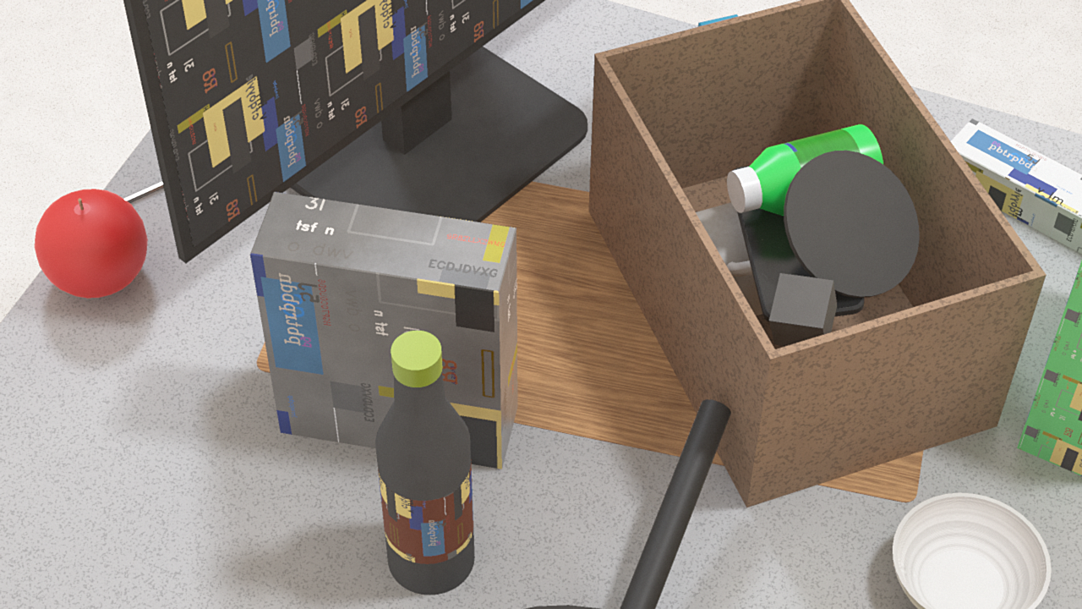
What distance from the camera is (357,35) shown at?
1.386 meters

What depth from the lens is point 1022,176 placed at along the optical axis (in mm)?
1494

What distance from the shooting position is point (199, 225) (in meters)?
1.363

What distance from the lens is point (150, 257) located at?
1484 mm

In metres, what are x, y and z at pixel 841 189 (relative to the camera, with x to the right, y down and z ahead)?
(0.208, -0.079, 1.319)

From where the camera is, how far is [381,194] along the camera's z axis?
1.514 m

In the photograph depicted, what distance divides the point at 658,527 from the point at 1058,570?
28.3 centimetres

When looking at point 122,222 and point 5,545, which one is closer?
point 5,545

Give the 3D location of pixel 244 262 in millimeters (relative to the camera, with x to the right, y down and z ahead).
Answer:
(-230, -33, 1481)

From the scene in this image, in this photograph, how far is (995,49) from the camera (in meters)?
2.792

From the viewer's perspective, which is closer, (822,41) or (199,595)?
(199,595)

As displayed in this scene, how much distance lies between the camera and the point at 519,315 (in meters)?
1.448

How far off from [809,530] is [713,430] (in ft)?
0.346

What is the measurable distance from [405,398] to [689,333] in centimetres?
27.9

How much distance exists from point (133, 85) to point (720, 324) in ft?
5.406

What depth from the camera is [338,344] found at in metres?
1.281
